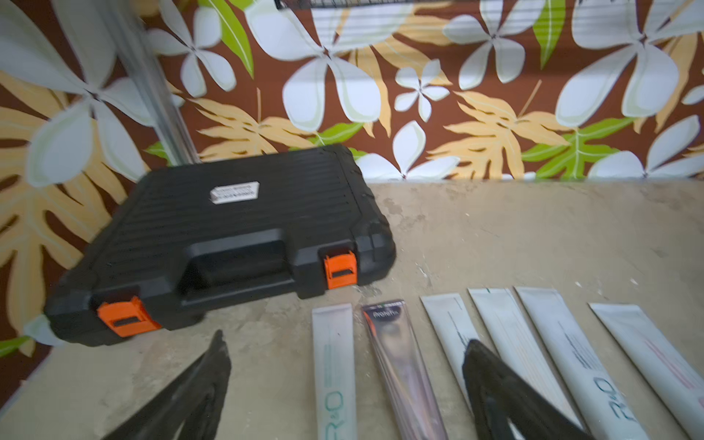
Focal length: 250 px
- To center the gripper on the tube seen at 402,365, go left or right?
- Right, judging by the image.
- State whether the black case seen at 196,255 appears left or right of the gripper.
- I'm going with left.
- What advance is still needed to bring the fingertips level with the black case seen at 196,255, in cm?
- The black case seen at 196,255 is 17.0 cm ahead.
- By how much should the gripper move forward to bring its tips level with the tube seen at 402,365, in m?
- The tube seen at 402,365 is 0.094 m ahead.
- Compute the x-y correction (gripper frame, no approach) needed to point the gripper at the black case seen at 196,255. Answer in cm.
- It's 17.4 cm to the left and 7.7 cm down in the gripper's frame.
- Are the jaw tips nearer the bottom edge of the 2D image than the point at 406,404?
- No.
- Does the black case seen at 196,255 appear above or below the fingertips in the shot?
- The black case seen at 196,255 appears above the fingertips in the shot.
